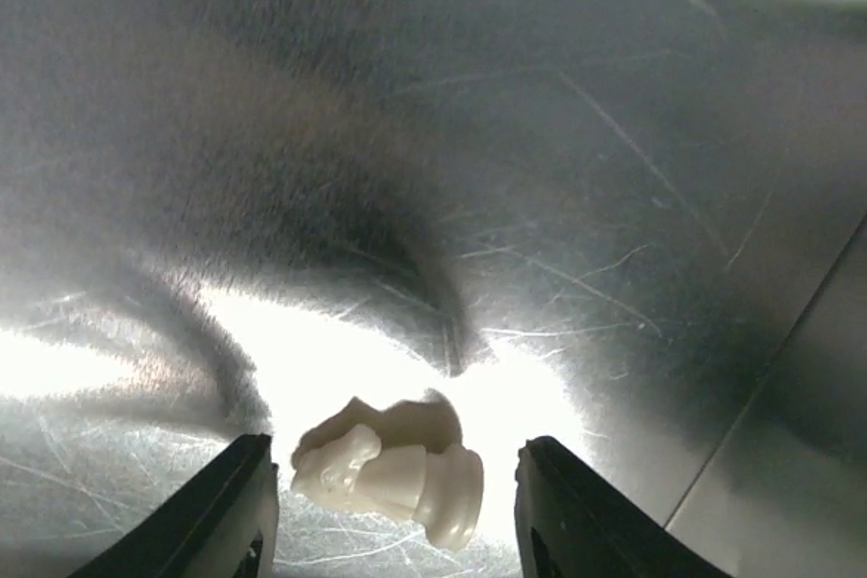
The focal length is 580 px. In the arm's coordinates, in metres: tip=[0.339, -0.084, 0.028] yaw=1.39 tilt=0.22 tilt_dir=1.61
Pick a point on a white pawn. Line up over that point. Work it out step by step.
White pawn: at (405, 482)
Where the gripper would land: (396, 467)
Gap right in the image ≈ 0.002 m
Gap up in the image ≈ -0.003 m
Image right, in the arm's axes = (cos(yaw), sin(yaw)) = (cos(1.39), sin(1.39)) = (0.180, 0.984)
Image up, in the arm's axes = (-sin(yaw), cos(yaw)) = (-0.984, 0.180)
Move = gap right · image right + gap up · image up = 0.002 · (0.180, 0.984) + (-0.003) · (-0.984, 0.180) = (0.003, 0.001) m
Goal = tip + move = (0.339, -0.084) + (0.003, 0.001) = (0.342, -0.083) m
Distance to move = √(0.003² + 0.001²) = 0.003 m
Lined up before the move (within 0.02 m)? 0.003 < 0.02, so yes
